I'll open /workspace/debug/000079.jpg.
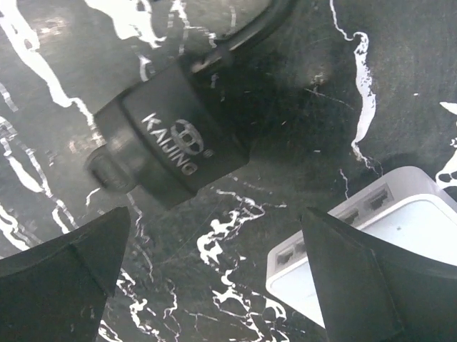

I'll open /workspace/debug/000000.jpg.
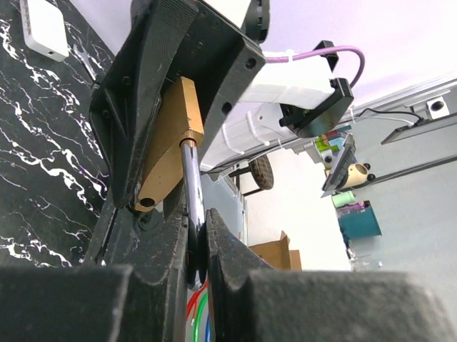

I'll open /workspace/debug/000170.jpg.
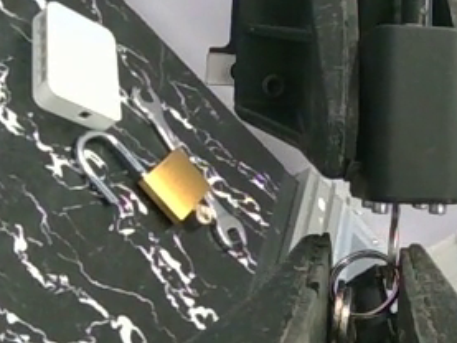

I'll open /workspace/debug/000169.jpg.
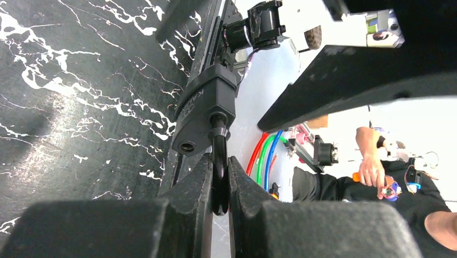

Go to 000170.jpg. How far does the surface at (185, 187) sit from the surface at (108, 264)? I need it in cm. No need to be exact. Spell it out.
twelve centimetres
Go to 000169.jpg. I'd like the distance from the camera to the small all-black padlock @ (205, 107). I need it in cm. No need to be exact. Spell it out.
fourteen centimetres
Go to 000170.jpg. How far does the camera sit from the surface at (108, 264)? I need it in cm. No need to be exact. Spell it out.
fifty-eight centimetres
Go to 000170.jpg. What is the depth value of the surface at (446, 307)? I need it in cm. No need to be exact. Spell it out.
ten centimetres
